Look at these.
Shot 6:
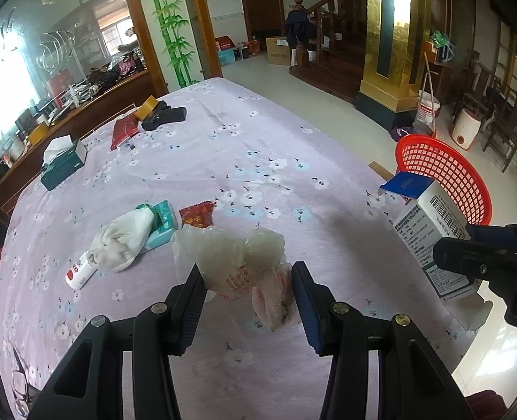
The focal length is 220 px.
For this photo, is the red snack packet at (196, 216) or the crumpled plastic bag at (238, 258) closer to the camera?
crumpled plastic bag

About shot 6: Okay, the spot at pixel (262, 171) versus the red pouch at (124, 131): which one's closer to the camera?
spot at pixel (262, 171)

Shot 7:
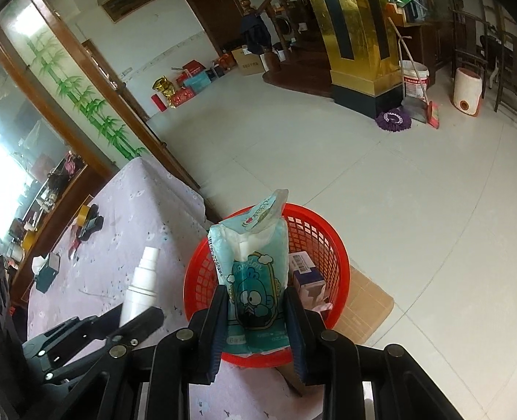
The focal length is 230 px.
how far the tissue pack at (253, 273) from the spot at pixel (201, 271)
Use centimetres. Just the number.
21.1

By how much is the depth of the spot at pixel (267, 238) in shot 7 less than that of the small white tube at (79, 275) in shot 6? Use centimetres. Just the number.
8.9

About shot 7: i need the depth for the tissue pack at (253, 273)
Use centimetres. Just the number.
10.9

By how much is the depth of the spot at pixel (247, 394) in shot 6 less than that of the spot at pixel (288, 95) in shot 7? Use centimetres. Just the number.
204.2

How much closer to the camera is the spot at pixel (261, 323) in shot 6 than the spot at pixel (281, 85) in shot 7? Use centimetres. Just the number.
217.7

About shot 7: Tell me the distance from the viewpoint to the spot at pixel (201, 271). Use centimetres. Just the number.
29.7

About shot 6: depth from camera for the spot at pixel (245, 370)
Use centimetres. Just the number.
15.7

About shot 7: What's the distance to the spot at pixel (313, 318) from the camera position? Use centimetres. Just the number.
8.3

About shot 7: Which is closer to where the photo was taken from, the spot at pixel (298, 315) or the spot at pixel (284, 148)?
spot at pixel (298, 315)

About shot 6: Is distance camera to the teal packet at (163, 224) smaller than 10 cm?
no

